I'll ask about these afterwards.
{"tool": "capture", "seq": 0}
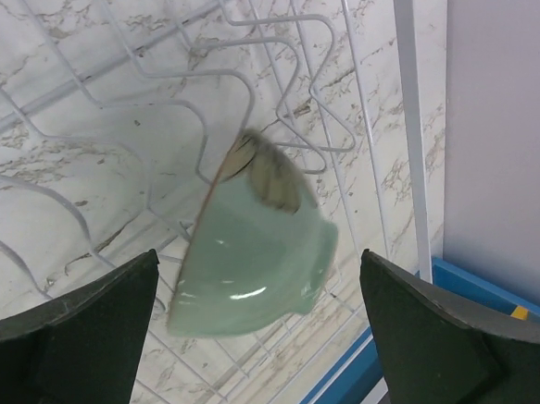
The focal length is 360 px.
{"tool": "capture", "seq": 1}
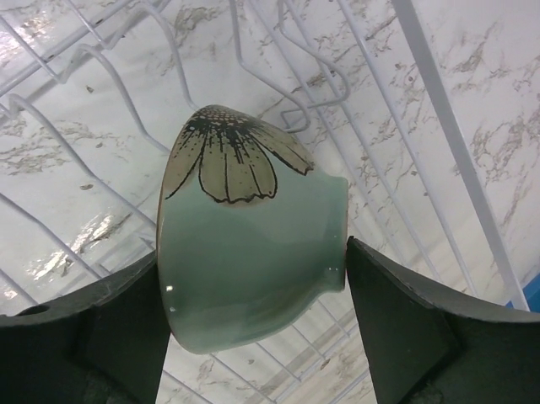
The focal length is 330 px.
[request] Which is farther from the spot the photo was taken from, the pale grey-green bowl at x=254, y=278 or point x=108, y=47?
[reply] point x=108, y=47
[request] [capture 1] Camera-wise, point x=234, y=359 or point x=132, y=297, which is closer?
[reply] point x=132, y=297
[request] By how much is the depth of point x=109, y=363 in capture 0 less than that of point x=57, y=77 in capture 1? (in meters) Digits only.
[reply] 0.083
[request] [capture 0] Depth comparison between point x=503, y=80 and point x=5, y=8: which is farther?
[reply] point x=503, y=80
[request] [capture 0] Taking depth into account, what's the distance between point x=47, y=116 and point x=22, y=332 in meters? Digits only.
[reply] 0.154
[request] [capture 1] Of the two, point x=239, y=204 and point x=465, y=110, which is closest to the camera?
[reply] point x=239, y=204
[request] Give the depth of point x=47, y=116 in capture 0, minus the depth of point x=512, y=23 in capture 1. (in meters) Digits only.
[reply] -0.090
